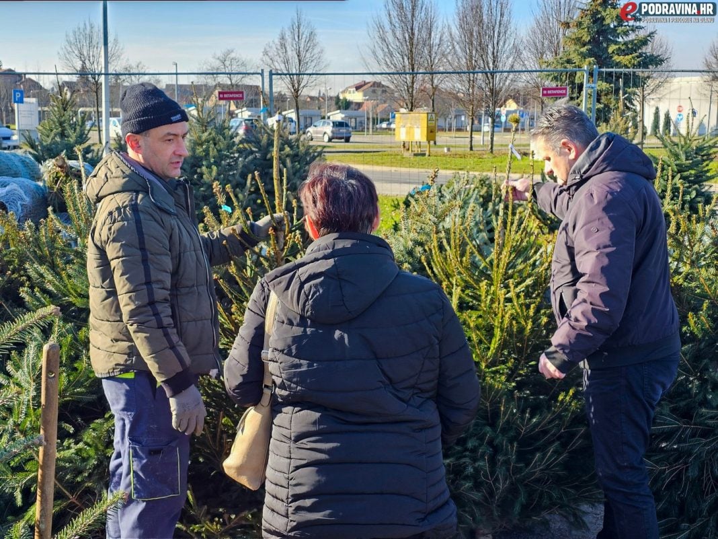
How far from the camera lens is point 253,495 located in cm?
344

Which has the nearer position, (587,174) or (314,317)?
(314,317)

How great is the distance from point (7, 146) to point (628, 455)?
27219 mm

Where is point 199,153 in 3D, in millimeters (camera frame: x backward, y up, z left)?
(-7844, 1266, 1738)

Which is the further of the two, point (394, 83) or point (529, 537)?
point (394, 83)

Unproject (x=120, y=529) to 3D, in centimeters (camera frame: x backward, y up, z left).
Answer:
(-293, -105, 97)

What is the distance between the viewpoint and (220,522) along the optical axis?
3.27 m

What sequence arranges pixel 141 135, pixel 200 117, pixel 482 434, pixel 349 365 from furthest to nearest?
1. pixel 200 117
2. pixel 482 434
3. pixel 141 135
4. pixel 349 365

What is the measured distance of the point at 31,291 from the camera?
14.6ft

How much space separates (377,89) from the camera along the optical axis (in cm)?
3994

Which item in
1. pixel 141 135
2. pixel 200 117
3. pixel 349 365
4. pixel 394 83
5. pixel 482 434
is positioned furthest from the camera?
pixel 394 83

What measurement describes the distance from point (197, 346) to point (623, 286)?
5.54 feet

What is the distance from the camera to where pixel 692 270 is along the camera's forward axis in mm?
3961

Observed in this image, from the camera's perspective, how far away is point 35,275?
4277 mm

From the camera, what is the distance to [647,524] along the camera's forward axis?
300 cm

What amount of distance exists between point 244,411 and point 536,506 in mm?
1507

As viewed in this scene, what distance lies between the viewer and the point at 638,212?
9.42ft

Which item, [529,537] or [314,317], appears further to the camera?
[529,537]

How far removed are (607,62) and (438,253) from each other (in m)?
24.1

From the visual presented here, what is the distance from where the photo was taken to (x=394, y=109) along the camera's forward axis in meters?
41.4

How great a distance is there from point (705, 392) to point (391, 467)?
214 centimetres

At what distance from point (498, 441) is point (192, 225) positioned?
5.68 ft

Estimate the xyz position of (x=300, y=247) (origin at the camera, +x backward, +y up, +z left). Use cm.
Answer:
(-384, 11, 31)
